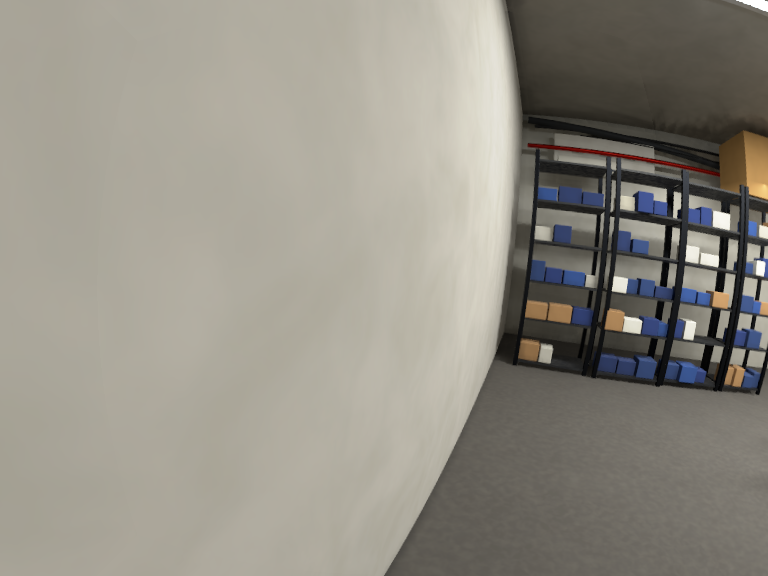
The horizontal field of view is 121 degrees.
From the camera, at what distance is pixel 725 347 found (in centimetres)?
274.8

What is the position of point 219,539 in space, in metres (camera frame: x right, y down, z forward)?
(-0.186, 0.284, 0.315)

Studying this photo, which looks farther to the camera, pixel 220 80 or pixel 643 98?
pixel 643 98

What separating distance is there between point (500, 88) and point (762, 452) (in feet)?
11.081

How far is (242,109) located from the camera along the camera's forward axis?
0.292 m

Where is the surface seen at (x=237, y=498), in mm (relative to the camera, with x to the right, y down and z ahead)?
(-167, 240, 345)

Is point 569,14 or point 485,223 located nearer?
point 485,223

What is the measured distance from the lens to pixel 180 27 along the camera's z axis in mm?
205

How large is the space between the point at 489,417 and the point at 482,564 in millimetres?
1422

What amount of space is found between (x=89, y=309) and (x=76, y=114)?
130 mm

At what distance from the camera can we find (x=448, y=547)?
118.9cm

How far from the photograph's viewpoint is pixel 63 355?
6.75 inches

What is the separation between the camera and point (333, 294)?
501 mm

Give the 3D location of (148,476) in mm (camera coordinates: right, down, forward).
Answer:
(-200, 160, 236)

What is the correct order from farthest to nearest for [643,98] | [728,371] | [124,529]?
[643,98]
[728,371]
[124,529]

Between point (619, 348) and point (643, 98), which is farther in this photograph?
point (619, 348)

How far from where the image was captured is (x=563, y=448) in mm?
1987

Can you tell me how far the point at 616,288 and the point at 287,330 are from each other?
12.335ft

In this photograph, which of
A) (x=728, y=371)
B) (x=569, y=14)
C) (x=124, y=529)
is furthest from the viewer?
(x=728, y=371)

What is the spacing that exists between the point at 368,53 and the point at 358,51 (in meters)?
0.034

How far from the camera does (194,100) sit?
9.49 inches

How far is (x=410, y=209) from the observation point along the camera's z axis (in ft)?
2.443

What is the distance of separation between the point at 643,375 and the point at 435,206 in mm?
3647
